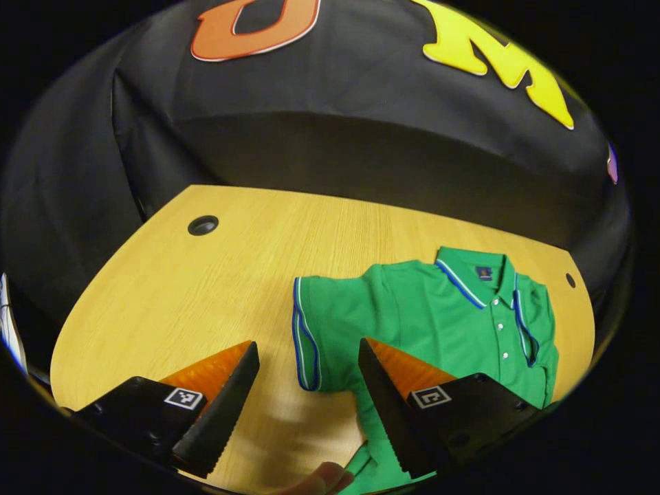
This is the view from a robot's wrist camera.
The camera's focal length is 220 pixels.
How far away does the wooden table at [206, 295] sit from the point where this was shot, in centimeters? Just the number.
20.9
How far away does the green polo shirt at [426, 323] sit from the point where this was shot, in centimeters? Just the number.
20.4
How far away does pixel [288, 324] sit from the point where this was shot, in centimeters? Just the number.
19.8
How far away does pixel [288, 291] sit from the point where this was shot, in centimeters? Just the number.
22.7
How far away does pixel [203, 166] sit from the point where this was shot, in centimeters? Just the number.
36.7
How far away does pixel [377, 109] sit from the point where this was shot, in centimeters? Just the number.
25.2
